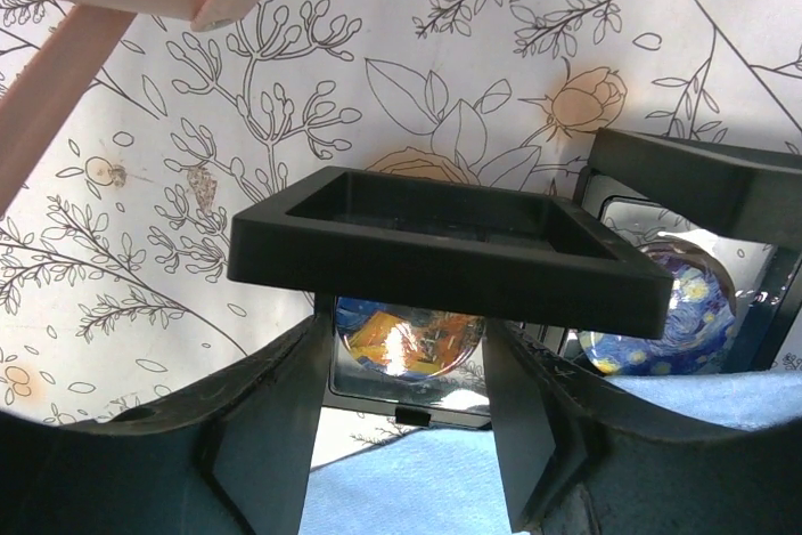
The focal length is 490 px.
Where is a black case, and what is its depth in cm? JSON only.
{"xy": [438, 254], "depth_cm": 7.3}
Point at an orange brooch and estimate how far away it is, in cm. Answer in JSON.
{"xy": [409, 339], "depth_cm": 14.5}
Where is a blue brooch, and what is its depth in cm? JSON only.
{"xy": [701, 316], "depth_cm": 13.6}
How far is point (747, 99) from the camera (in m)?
0.126
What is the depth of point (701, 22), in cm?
12.0
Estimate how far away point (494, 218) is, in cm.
13.3
